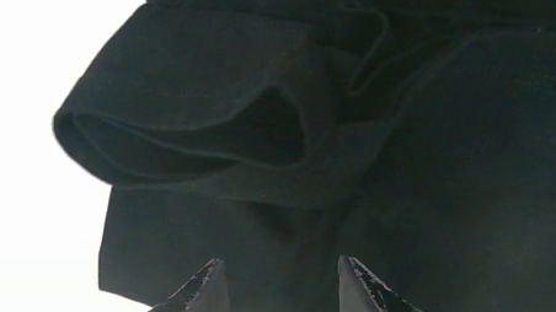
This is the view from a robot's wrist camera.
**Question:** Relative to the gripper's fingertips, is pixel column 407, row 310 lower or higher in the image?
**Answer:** lower

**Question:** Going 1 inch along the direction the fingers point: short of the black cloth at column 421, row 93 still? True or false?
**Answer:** true

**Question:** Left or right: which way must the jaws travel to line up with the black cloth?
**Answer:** right

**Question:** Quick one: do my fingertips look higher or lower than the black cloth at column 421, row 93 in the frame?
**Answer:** lower

